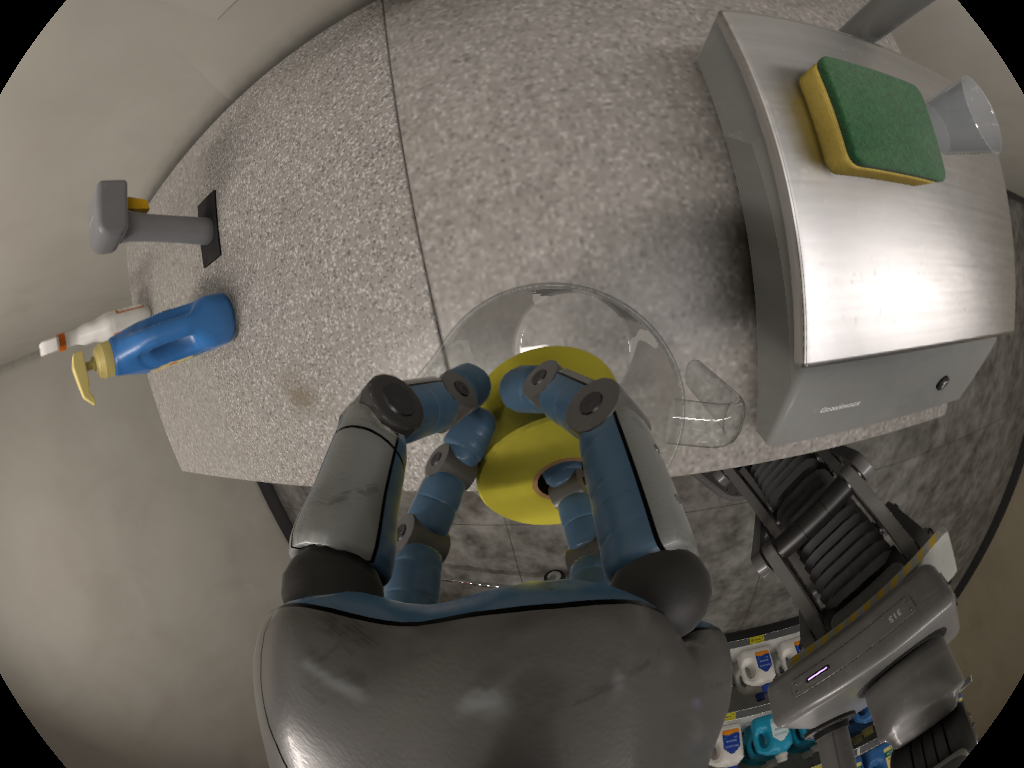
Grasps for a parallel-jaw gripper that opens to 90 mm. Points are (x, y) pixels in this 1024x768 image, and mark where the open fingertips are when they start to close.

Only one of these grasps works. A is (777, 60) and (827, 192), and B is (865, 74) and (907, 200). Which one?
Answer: B

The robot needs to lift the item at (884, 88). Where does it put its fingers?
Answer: [[808, 62], [858, 191]]

